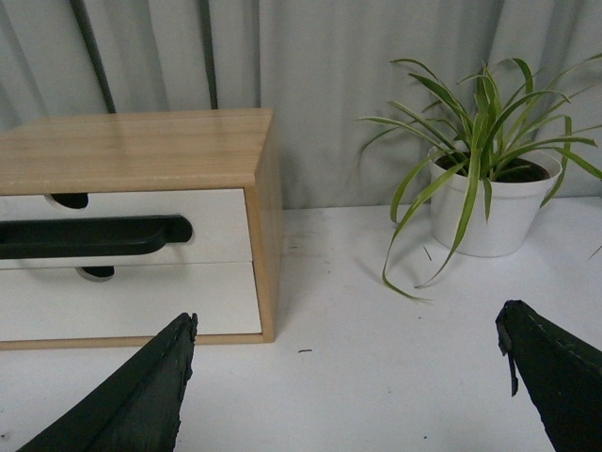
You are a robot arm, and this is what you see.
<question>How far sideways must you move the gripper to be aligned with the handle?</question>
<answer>171 mm to the left</answer>
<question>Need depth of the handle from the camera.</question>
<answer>342 mm</answer>
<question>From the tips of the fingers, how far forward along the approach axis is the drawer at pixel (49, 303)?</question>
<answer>242 mm</answer>
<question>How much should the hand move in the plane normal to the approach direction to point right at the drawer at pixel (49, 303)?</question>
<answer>291 mm to the left / 209 mm down</answer>
